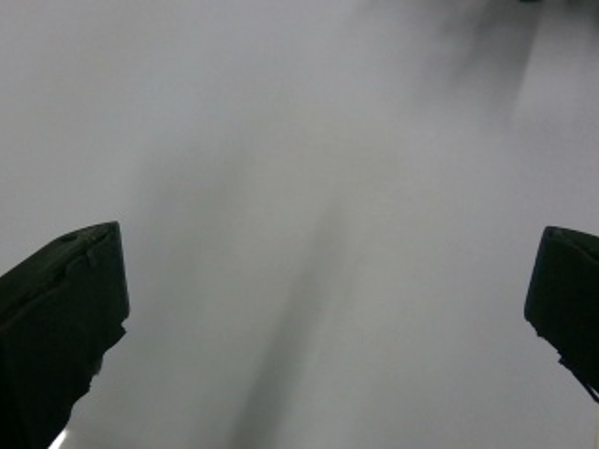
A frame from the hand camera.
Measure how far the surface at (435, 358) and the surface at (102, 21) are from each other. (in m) 0.311 meters
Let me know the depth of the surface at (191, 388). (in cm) I'd estimate 20.6 centimeters.
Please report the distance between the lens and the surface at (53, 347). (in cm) It's roughly 6.3 centimeters from the lens.
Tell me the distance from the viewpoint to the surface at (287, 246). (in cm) About 23.6 centimeters from the camera.
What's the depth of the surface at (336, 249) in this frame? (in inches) About 9.3 inches from the camera.
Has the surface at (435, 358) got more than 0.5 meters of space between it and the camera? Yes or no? no
